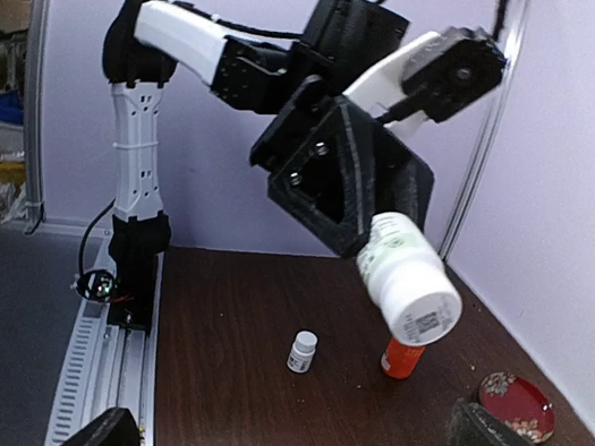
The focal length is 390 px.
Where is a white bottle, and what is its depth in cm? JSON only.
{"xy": [407, 281], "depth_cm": 12.2}
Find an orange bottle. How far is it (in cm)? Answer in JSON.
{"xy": [401, 358], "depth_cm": 53.4}
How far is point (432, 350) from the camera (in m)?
0.631
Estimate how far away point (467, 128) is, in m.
0.864
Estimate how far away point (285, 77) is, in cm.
28.9
